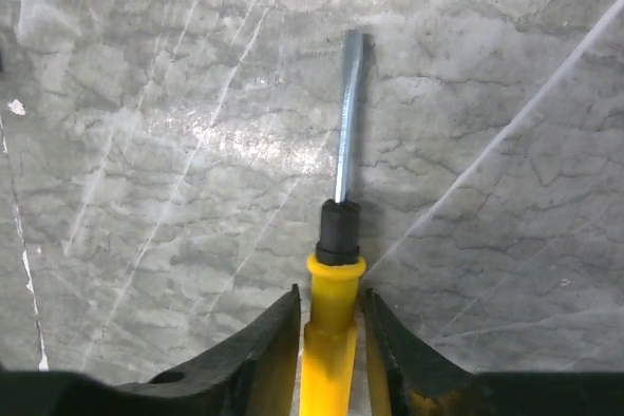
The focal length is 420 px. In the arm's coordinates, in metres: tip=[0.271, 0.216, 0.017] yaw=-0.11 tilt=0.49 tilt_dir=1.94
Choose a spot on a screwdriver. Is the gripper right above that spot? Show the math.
Screwdriver: pixel (329, 360)
Spot straight below the gripper: (330, 302)
Gap right in the image: about 0.004 m
Gap up in the image: about -0.015 m
Image right, in the arm's axes = (cos(yaw), sin(yaw)) = (cos(-0.11), sin(-0.11)) = (0.994, -0.110)
Image up, in the arm's axes = (-sin(yaw), cos(yaw)) = (0.110, 0.994)
Move = gap right * image right + gap up * image up = 0.004 * (0.994, -0.110) + (-0.015) * (0.110, 0.994) = (0.002, -0.015) m
Goal = tip + move = (0.271, 0.216) + (0.002, -0.015) = (0.273, 0.201) m
Length of the move = sqrt(0.002^2 + (-0.015)^2) = 0.015 m
Lined up (within 0.02 m)? 0.015 < 0.02, so yes
